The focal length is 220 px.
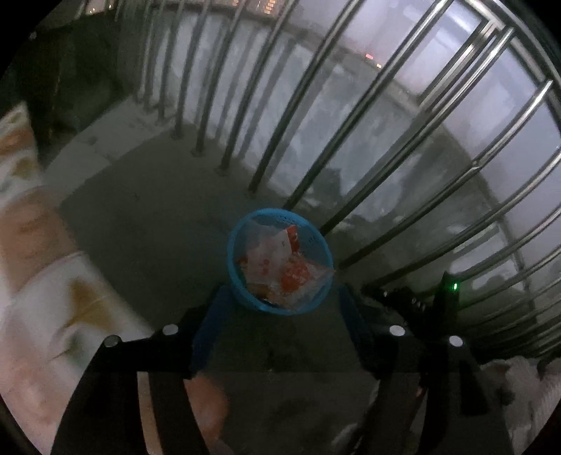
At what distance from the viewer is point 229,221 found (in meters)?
0.70

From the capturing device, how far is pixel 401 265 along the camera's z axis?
77.8cm

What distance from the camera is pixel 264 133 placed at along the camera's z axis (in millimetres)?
742

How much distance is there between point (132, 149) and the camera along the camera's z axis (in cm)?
67.2

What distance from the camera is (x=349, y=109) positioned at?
53.4cm

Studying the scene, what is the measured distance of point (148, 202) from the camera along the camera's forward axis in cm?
61.4

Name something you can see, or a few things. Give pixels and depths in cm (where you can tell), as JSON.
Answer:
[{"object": "small blue plastic basket", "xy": [238, 252], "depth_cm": 47.8}, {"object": "steel railing", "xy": [346, 129], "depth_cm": 46.9}, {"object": "floral cloth", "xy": [39, 252]}, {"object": "green light", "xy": [454, 287]}]

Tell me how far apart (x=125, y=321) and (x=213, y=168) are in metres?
0.62

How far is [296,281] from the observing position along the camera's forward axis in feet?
1.60

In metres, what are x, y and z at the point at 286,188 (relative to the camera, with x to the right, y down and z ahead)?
(0.024, -0.190, 0.856)

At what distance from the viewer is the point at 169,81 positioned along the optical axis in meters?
0.69

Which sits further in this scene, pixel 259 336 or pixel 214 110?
pixel 214 110

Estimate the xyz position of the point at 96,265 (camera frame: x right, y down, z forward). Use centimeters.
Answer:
(-53.4, 8.7, 45.1)

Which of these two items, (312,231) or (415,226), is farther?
(415,226)

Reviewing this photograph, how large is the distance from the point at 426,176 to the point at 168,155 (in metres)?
0.92

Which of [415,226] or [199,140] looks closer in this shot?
[415,226]

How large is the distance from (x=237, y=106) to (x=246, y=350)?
0.84 meters

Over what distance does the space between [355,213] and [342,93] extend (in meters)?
0.43
